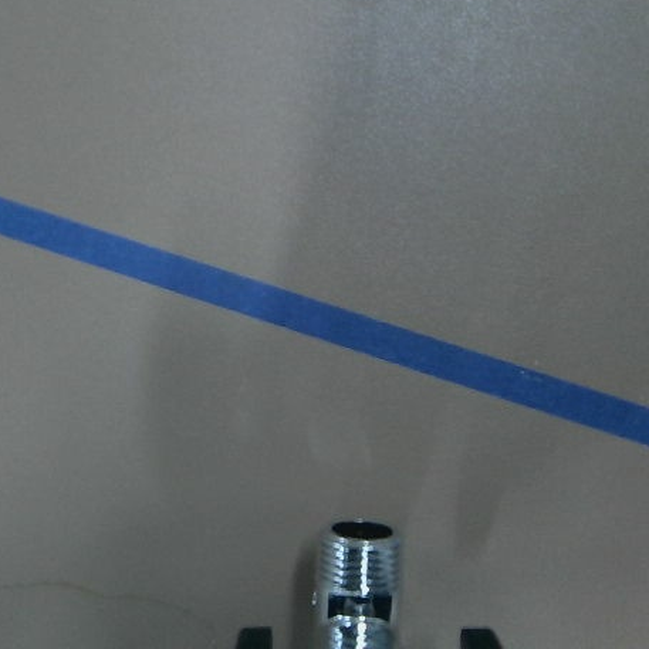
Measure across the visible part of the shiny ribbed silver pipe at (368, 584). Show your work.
True span ≈ 1.9 cm
Edge pixels: (316, 583), (398, 585)
Apparent span = √((398 − 316)² + (585 − 583)²) = 82 px
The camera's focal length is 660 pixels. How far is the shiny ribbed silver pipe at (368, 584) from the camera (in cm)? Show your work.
Depth = focal length × true span / apparent span = 660 × 1.9 / 82 = 15.3 cm
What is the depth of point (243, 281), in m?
0.179
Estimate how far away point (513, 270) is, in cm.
17.7
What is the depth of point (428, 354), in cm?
17.8
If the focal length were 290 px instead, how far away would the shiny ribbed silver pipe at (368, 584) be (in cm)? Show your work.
Depth = focal length × true span / apparent span = 290 × 1.9 / 82 = 6.7 cm
